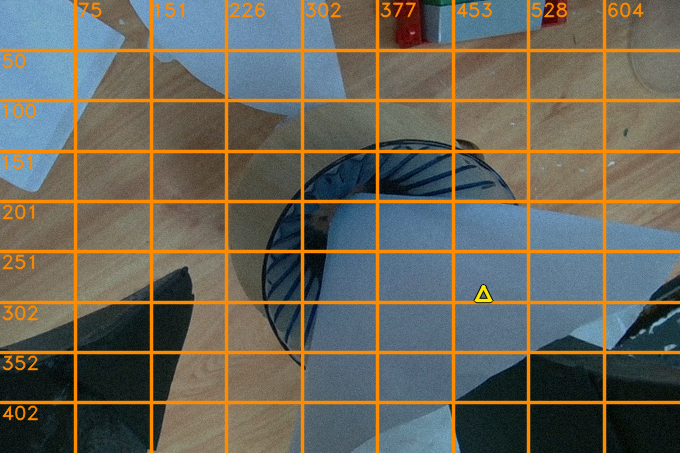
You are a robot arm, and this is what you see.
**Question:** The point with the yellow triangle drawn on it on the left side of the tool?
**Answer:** no

